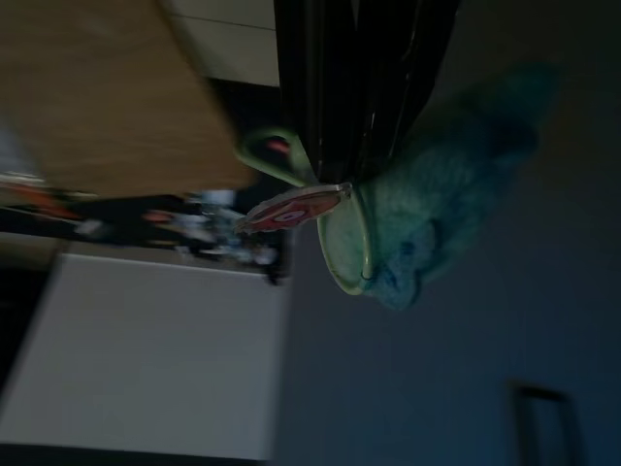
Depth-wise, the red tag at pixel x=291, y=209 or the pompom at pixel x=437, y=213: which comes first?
The pompom
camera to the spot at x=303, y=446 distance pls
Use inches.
10.8 in
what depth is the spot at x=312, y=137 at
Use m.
0.085 m
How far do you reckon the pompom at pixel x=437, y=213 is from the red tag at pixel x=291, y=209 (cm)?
4.3 cm
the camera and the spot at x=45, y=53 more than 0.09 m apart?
Yes
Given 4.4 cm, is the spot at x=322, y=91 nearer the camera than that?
No
